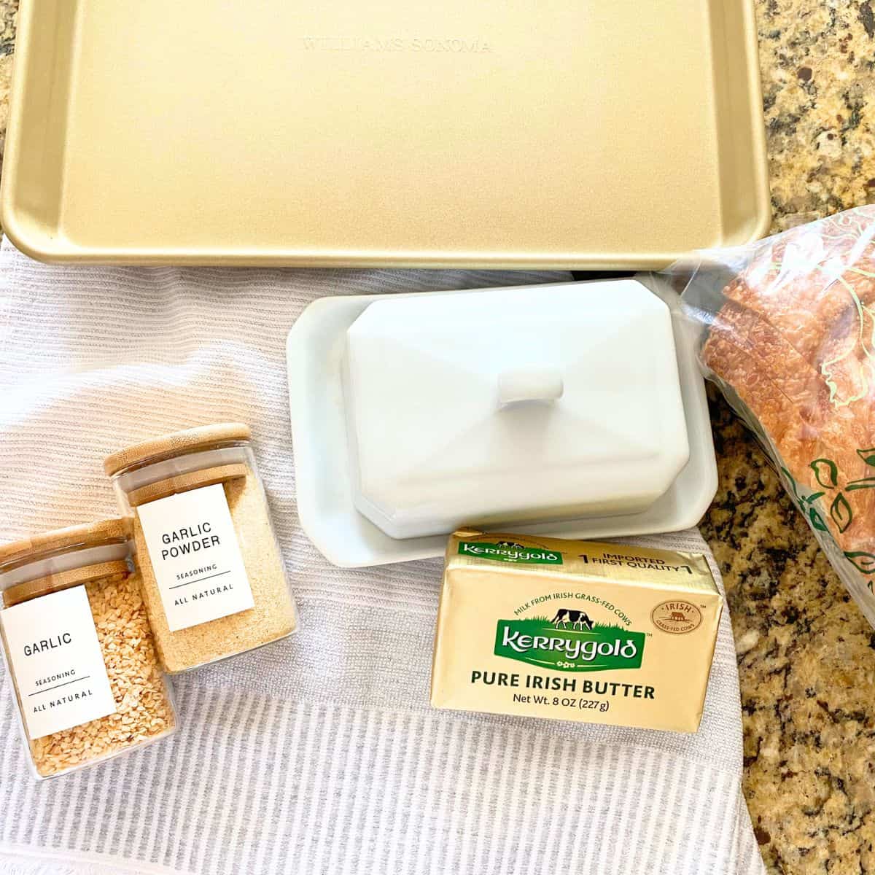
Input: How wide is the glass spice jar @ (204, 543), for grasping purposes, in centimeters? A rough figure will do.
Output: 5
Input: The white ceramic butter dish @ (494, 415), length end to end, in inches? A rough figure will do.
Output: 7
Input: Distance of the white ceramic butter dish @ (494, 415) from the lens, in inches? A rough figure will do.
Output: 18
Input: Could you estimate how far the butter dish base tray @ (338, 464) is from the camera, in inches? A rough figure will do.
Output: 20
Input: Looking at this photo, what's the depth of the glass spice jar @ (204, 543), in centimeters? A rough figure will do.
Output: 47
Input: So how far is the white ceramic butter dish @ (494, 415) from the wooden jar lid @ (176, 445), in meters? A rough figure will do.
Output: 0.13
